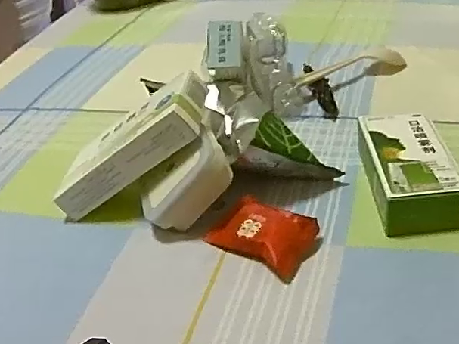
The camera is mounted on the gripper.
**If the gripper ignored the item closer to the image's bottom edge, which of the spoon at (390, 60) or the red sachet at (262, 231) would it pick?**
The spoon

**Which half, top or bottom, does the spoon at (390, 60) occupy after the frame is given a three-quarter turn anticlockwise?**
Bottom

